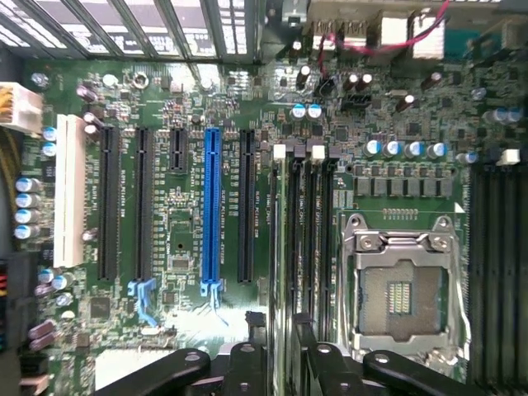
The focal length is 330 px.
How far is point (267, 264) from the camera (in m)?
0.200
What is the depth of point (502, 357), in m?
0.203
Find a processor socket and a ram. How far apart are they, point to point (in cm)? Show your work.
Processor socket: pixel (398, 289), depth ≈ 20.1 cm
Ram: pixel (282, 239), depth ≈ 20.0 cm
Offset across the image ≈ 7.8 cm
Depth offset = 20.1 - 20.0 = 0.1 cm
Distance = sqrt(offset across the image^2 + depth offset^2) = sqrt(7.8^2 + 0.1^2) = 7.8 cm
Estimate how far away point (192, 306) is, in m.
0.198
